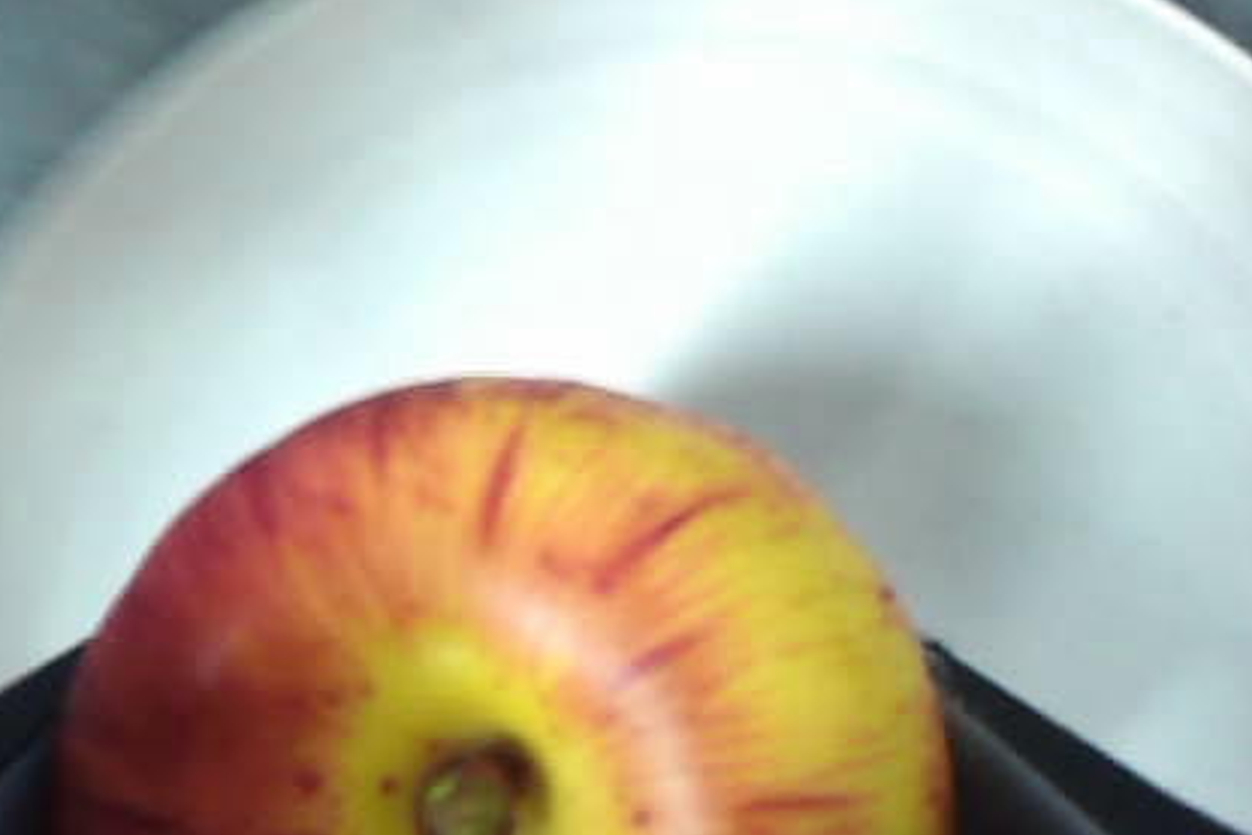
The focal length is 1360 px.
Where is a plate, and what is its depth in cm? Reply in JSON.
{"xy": [861, 176], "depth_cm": 17.9}
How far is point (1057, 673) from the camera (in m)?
0.17
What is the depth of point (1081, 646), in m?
0.17
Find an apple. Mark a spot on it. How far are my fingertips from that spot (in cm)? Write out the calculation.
Where the fingertips would meet: pixel (544, 723), depth: about 12.3 cm
Apple: pixel (505, 700), depth: about 9.2 cm
Ahead = object depth - fingertip depth = 9.2 - 12.3 = -3.1 cm
Right of the fingertips: about -0.3 cm
Down from the fingertips: about -0.9 cm
Distance = sqrt(ahead^2 + right^2 + down^2) = sqrt((-3.1)^2 + (-0.3)^2 + (-0.9)^2) = 3.2 cm
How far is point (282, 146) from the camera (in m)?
0.19
